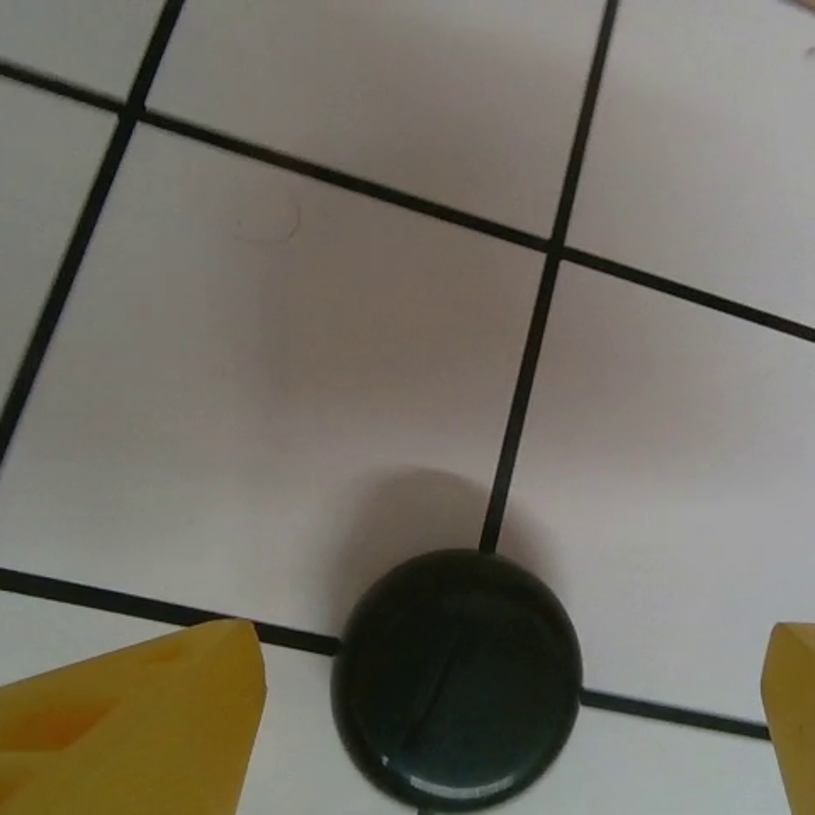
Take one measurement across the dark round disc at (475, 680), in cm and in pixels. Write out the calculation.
Physical size ≈ 4.8 cm
Edges: (333, 680), (579, 680)
Size in the image = 579 - 333 = 246 px
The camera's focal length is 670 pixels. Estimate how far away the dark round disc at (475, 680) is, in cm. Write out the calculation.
Depth = focal length × physical size / size in the image = 670 × 4.8 / 246 = 13.1 cm
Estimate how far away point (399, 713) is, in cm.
12.4
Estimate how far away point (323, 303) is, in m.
0.149
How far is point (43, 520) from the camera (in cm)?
13.0
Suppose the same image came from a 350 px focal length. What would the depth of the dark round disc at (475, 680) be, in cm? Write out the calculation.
Depth = focal length × physical size / size in the image = 350 × 4.8 / 246 = 6.8 cm
